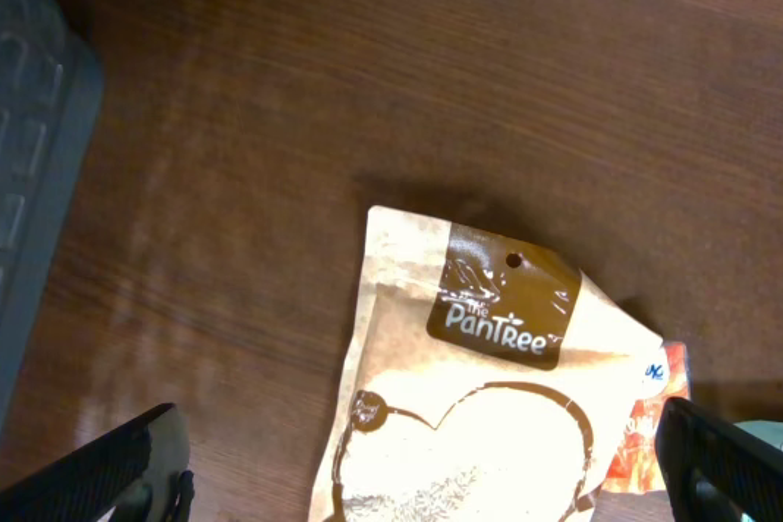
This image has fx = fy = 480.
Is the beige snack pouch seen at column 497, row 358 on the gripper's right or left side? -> right
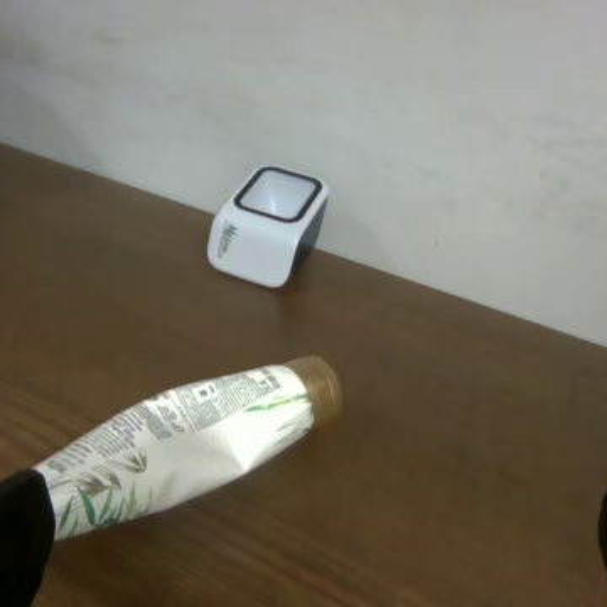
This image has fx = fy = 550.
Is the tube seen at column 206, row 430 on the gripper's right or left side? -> left
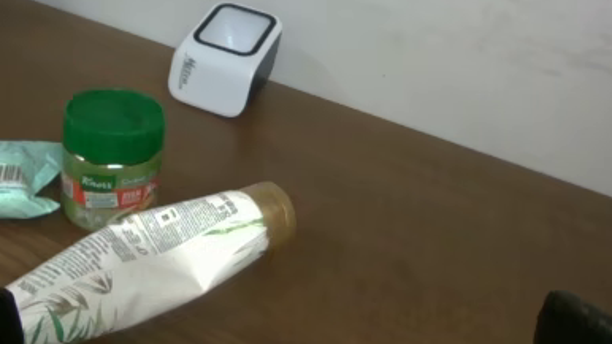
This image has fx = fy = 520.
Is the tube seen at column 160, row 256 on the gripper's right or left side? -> left
